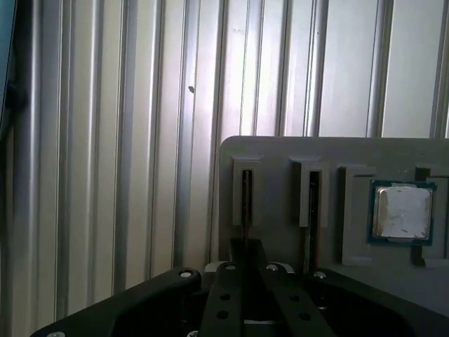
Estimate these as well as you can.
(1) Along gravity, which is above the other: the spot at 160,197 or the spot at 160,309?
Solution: The spot at 160,309.
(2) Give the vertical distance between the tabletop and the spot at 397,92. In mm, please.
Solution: 0 mm.
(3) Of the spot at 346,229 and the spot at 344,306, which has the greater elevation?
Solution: The spot at 344,306.
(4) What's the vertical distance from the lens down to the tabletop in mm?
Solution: 179 mm.
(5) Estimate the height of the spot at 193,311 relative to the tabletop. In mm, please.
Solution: 75 mm.
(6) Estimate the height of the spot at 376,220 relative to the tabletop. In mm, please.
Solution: 17 mm.
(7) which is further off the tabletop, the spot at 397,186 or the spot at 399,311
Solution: The spot at 399,311.
